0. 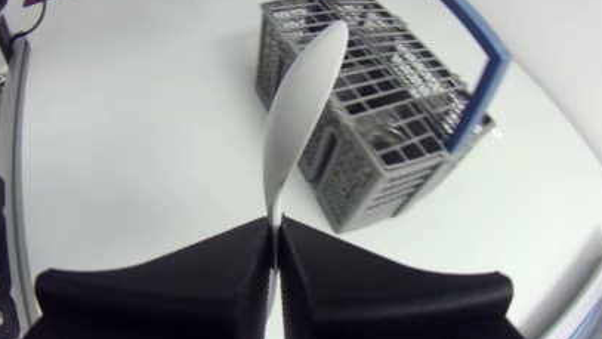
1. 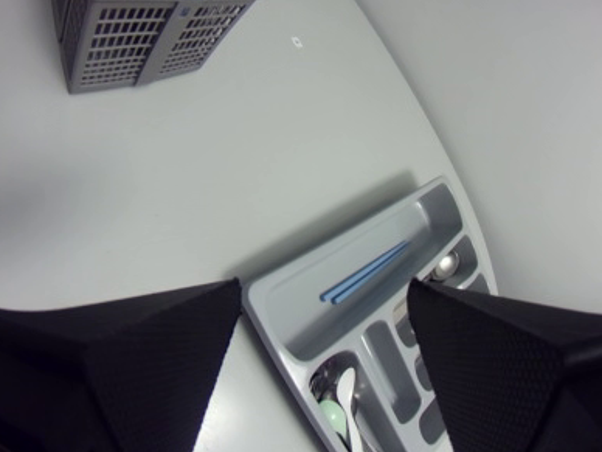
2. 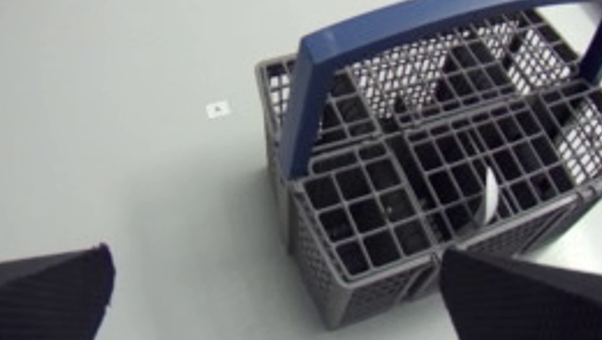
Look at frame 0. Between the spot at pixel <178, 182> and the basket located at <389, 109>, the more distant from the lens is the spot at pixel <178, 182>.
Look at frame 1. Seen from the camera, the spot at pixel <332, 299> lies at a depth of 36 cm.
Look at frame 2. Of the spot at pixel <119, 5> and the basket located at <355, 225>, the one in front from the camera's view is the basket located at <355, 225>.
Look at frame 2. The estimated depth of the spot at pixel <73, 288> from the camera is 9 cm.
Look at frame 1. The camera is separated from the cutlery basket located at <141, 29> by 21 cm.
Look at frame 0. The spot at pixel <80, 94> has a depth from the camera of 35 cm.
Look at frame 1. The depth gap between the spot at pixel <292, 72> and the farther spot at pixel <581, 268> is 14 cm.
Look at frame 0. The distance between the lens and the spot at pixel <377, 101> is 26 cm.
